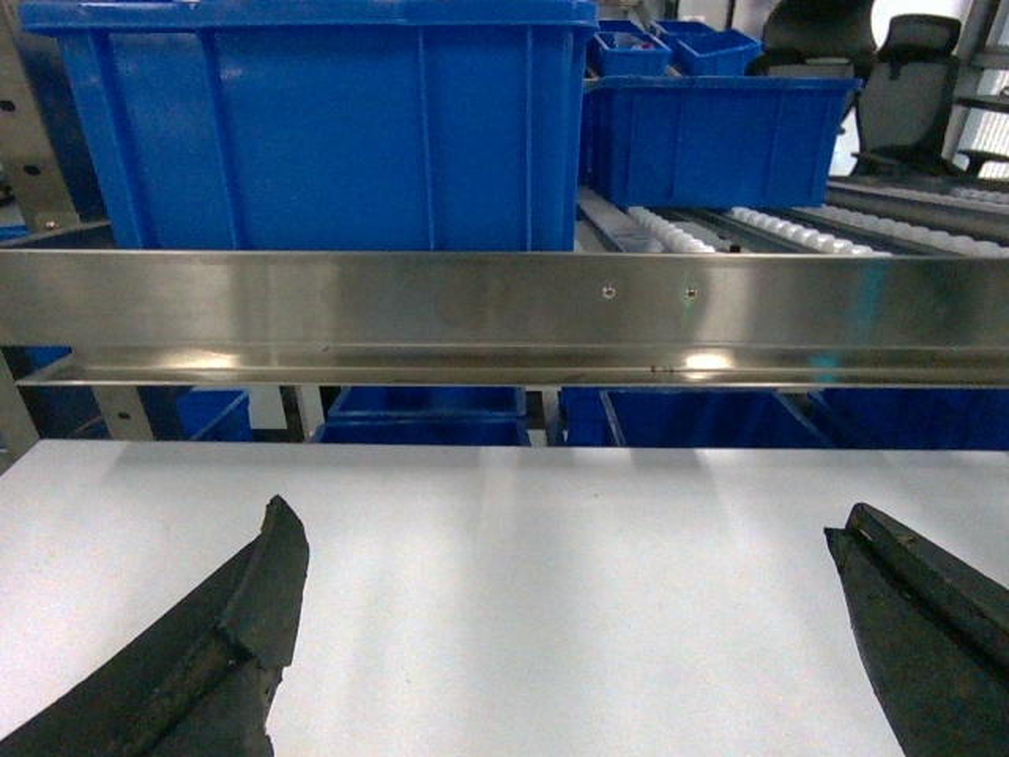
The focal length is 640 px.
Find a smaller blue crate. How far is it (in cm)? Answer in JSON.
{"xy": [432, 432], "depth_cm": 109.1}
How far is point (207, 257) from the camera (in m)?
0.430
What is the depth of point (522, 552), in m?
0.446
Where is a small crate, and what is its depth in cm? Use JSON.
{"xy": [358, 406], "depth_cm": 119.2}
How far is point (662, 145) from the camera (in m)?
0.895
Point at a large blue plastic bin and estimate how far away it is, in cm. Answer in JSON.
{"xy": [260, 125], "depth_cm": 41.1}
